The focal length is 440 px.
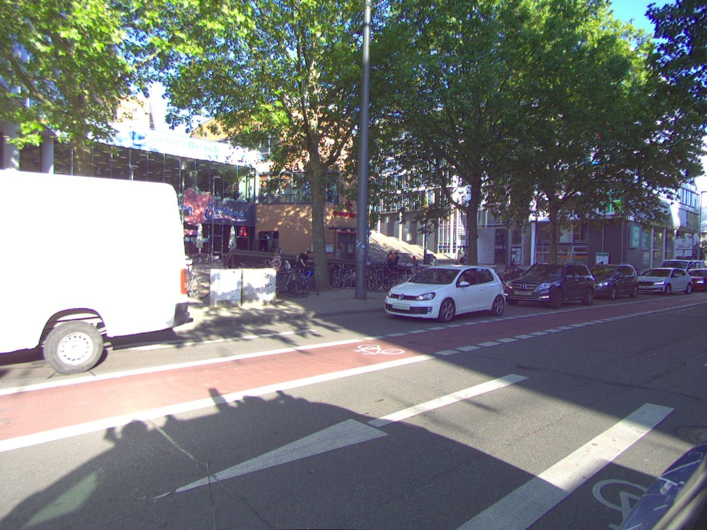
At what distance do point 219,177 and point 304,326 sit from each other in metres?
43.2

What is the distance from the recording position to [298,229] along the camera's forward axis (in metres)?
44.7

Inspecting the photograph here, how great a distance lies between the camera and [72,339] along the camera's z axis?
18.0 ft

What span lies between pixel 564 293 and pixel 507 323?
619 cm

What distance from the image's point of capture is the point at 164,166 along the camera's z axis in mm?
45889

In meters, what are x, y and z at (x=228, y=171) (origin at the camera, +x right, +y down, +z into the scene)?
(-14.16, -10.16, 48.25)

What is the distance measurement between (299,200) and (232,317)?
35425 millimetres

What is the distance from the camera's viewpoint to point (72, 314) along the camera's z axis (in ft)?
18.8

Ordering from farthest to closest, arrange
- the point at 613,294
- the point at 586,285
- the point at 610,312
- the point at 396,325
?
1. the point at 613,294
2. the point at 586,285
3. the point at 610,312
4. the point at 396,325

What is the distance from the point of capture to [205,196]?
138ft

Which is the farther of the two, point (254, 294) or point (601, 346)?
point (254, 294)

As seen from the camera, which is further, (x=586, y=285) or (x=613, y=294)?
(x=613, y=294)

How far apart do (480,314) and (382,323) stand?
12.5ft

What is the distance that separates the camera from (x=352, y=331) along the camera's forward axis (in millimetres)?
9405

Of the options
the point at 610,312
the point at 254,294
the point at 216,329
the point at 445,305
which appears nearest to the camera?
the point at 216,329

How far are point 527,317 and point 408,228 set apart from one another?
6827 centimetres

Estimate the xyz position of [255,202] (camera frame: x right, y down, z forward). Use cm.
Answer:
(-1046, -633, 4582)

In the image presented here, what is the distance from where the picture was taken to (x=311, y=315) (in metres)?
11.8

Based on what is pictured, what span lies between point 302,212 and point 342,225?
4.38 metres

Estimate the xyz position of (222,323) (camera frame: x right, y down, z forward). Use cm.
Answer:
(-304, 129, 995)

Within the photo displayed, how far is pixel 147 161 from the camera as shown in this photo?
38.3 metres

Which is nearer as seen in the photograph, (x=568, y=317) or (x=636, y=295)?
(x=568, y=317)

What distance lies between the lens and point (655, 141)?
28.8 m
